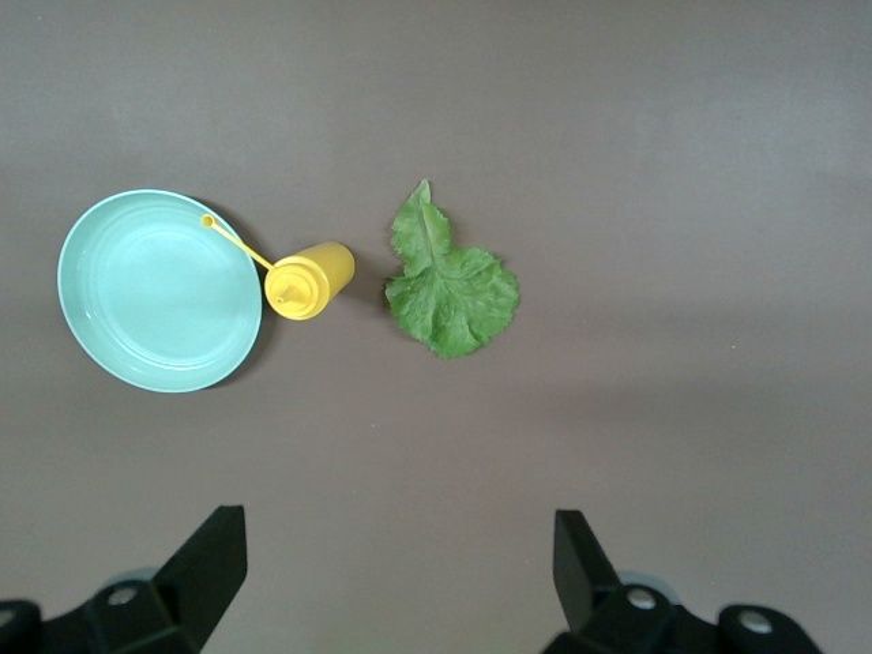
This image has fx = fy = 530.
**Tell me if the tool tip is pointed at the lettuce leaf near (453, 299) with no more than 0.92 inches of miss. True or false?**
false

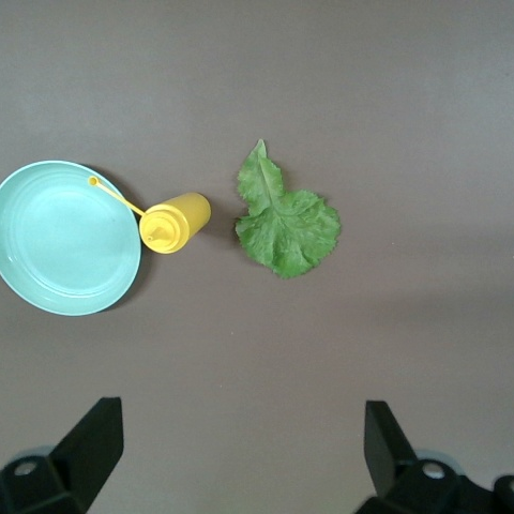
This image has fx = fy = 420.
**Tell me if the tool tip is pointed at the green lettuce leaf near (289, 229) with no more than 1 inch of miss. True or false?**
false

